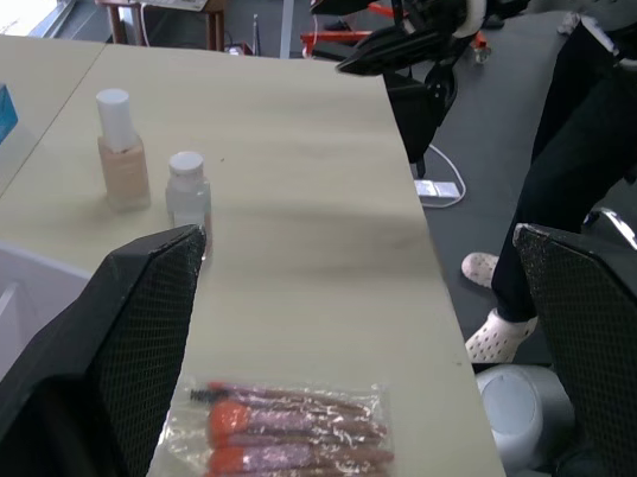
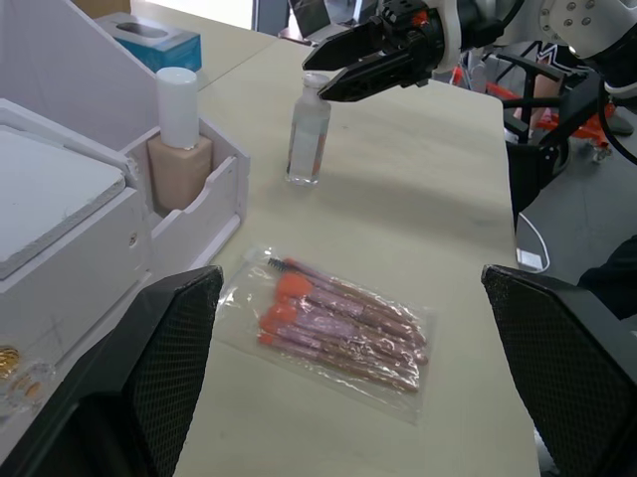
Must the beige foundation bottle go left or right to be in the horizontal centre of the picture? right
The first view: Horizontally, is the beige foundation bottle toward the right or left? left
